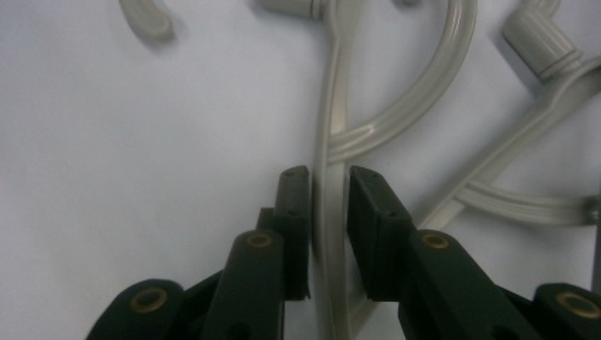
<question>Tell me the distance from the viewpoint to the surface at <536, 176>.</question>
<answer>About 4.4 inches from the camera.</answer>
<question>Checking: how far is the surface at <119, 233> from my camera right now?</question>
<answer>Around 4.4 inches.</answer>
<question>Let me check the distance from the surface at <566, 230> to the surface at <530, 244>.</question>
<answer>Estimated: 0.6 inches.</answer>
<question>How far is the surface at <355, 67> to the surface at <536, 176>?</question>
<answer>Approximately 3.1 inches.</answer>
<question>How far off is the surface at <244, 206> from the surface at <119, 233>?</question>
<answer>Somewhere around 1.8 inches.</answer>
